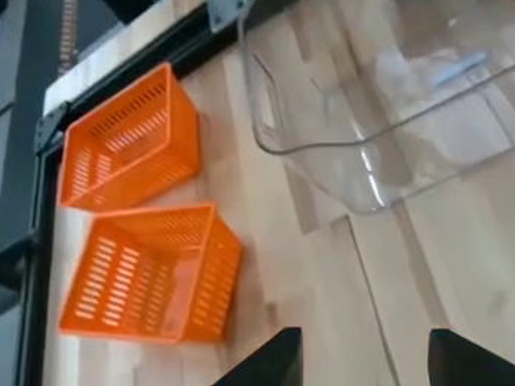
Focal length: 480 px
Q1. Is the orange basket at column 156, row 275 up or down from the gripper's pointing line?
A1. Move down.

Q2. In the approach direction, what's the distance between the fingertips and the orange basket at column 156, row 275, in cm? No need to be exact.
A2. 33 cm along the approach axis.

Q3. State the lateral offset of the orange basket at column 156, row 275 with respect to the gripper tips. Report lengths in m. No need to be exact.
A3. For the orange basket at column 156, row 275: 0.17 m left.

